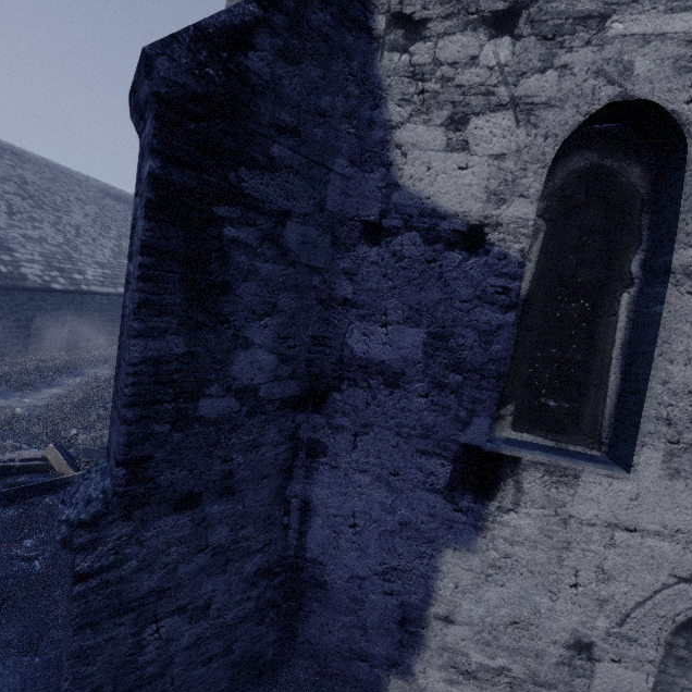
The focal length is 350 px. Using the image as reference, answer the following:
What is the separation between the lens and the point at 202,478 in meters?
2.52

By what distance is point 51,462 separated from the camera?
231 inches

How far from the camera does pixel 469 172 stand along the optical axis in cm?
263

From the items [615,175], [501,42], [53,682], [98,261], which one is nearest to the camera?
[501,42]

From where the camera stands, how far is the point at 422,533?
116 inches

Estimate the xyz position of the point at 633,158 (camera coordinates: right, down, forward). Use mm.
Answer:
(2216, -1443, 2684)

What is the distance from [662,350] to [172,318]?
336cm

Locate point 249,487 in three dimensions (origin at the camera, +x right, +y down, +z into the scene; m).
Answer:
(-0.78, 1.15, 2.80)

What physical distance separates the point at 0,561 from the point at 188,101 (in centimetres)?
540

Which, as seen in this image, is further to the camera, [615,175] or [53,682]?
[53,682]

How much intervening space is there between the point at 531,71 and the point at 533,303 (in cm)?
168

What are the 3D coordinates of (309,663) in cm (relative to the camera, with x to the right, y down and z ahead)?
(-34, 298, 326)

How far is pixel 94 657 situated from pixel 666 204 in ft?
16.5

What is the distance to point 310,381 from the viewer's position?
9.81ft

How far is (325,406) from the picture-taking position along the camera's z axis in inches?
119

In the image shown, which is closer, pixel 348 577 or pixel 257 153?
pixel 257 153

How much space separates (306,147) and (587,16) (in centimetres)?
212

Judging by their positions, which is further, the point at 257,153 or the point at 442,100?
the point at 442,100

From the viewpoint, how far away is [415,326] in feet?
9.21

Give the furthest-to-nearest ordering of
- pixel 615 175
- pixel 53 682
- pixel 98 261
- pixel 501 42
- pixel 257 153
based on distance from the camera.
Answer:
pixel 98 261
pixel 53 682
pixel 615 175
pixel 501 42
pixel 257 153

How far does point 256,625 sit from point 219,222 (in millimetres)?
3362

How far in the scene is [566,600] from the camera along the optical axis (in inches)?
108

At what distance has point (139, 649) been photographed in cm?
246
